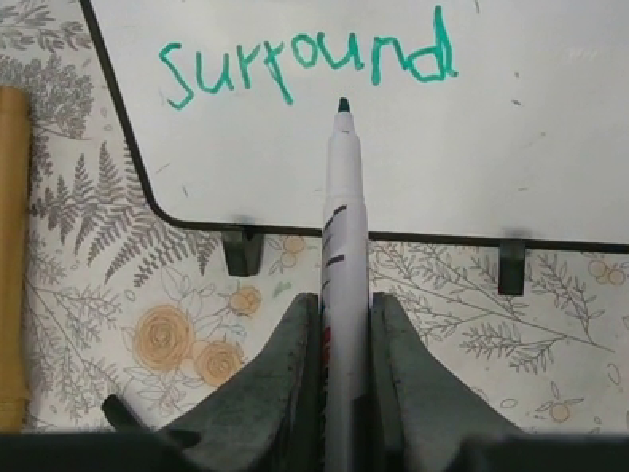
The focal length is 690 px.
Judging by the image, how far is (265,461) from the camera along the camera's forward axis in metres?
0.064

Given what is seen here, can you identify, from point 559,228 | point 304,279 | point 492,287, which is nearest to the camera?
point 559,228

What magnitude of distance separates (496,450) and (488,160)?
0.982 feet

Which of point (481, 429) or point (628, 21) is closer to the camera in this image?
point (481, 429)

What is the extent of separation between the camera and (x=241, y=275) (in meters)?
0.395

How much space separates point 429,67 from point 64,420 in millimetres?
305

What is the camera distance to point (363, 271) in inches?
5.45

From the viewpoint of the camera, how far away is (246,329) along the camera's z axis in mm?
407

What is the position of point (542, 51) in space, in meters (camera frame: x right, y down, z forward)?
(0.097, -0.078, 0.285)

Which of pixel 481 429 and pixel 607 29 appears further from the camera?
pixel 607 29

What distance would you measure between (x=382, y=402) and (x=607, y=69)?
239 millimetres

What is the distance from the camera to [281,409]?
0.086m

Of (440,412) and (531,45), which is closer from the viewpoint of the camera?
(440,412)

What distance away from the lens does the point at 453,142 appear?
1.060ft

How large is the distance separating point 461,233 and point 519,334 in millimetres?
64

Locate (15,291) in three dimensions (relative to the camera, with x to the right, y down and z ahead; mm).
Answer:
(-185, 34, 437)

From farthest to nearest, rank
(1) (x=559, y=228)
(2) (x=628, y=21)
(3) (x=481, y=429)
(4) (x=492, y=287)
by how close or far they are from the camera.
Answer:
(4) (x=492, y=287), (1) (x=559, y=228), (2) (x=628, y=21), (3) (x=481, y=429)

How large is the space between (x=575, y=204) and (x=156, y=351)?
25.5 cm

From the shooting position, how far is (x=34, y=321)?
452 millimetres

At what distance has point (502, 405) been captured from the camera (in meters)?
0.356

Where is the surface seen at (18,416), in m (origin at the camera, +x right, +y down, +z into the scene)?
(-0.175, 0.107, 0.417)

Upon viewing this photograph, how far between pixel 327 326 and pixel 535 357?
0.260 metres

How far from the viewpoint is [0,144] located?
45.4cm
